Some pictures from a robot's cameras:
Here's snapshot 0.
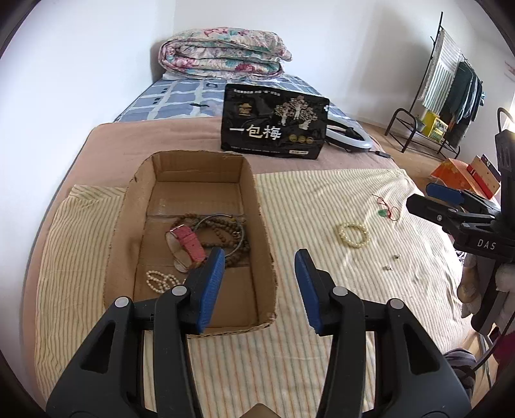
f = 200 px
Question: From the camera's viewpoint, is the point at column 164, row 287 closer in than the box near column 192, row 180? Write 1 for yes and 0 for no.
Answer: 1

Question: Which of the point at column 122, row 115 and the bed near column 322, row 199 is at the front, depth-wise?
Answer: The bed near column 322, row 199

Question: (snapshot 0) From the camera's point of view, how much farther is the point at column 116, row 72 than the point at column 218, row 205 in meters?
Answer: 0.143 m

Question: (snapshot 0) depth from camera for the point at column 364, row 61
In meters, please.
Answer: 1.303 m

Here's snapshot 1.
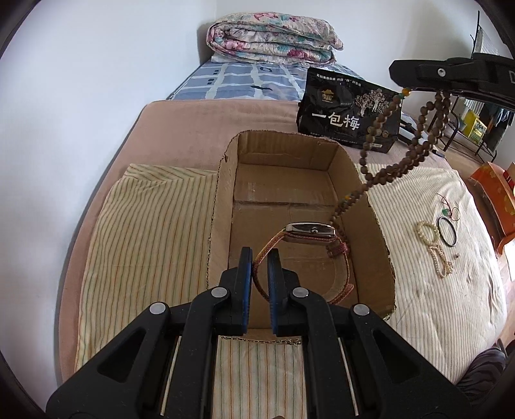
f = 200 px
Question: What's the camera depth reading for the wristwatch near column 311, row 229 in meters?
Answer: 0.112 m

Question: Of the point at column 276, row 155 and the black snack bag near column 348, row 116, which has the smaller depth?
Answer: The point at column 276, row 155

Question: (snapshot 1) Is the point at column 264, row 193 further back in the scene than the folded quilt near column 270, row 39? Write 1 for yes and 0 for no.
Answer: 0

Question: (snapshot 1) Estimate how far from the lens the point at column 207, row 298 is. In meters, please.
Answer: 0.071 m

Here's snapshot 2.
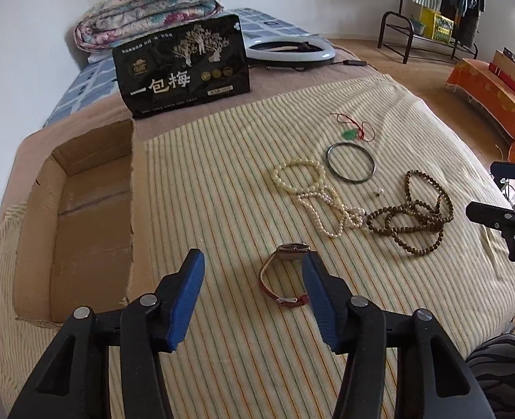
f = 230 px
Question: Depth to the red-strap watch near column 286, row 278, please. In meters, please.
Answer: 0.215 m

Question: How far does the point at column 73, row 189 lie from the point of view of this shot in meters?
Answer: 0.277 m

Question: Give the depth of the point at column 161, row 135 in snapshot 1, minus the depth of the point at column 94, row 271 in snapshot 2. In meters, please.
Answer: 0.153 m

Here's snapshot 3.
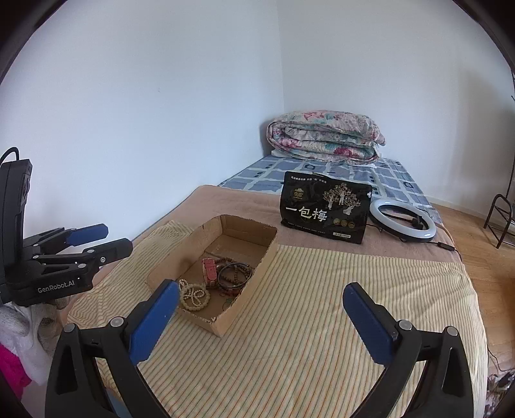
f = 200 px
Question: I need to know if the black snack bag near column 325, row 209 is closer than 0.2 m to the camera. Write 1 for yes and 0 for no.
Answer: 0

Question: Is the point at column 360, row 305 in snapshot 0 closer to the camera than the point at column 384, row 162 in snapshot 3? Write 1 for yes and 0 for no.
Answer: 1

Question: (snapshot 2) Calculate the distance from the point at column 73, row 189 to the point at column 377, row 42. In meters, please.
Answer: 2.388 m

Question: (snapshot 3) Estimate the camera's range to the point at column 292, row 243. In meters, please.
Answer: 0.487 m

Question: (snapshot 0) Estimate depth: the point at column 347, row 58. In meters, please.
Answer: 1.295 m

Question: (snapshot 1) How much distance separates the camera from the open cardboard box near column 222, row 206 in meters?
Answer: 0.215 m

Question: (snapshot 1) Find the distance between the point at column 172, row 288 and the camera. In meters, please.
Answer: 0.192 m

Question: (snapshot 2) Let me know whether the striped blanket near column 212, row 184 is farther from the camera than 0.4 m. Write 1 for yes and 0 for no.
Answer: 0

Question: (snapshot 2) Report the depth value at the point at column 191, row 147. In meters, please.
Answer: 0.316 m

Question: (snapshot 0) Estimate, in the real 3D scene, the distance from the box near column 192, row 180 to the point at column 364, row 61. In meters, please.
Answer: 1.955 m

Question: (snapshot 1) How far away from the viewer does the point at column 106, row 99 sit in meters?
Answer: 0.268 m

